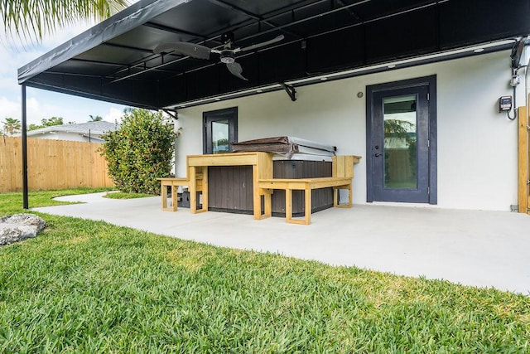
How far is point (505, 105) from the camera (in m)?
4.449
